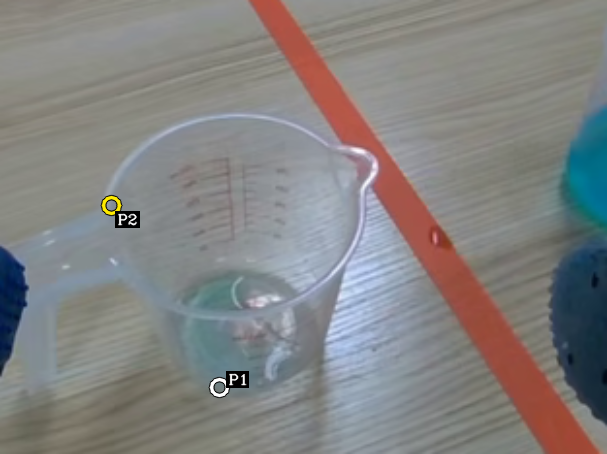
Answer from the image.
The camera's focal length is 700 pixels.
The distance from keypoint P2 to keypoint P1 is 10 centimetres.
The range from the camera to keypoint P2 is 25 centimetres.
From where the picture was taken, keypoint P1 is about 30 centimetres away.
